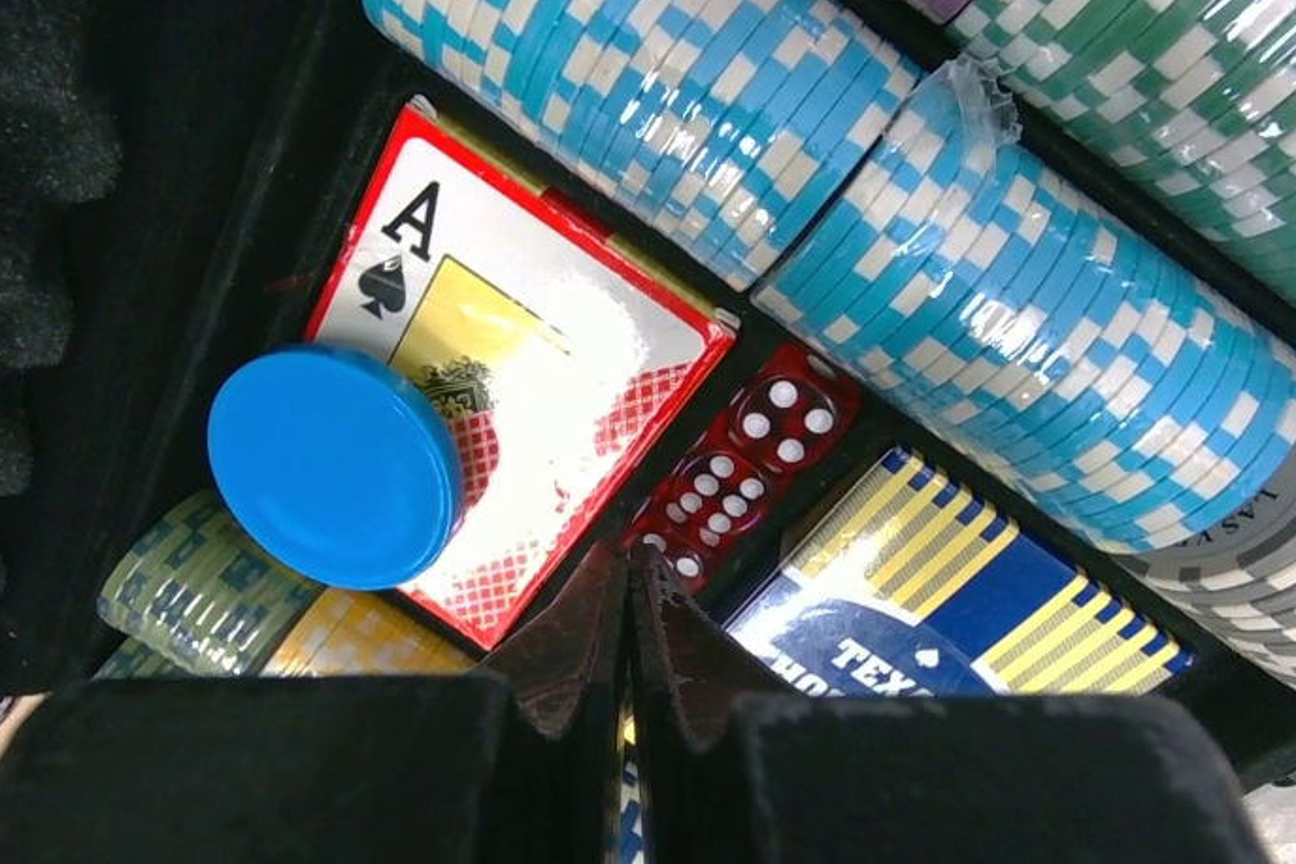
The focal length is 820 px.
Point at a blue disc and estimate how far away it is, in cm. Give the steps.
Pixel: (336, 466)
Endpoints: (215, 397), (451, 532)
Span in pixels = √((451 − 215)² + (532 − 397)²) = 272 px
True span ≈ 4.9 cm
Distance from the camera = focal length × true span / span in pixels = 820 × 4.9 / 272 = 14.8 cm
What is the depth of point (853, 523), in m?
0.144
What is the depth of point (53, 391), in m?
0.150
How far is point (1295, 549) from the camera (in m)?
0.109
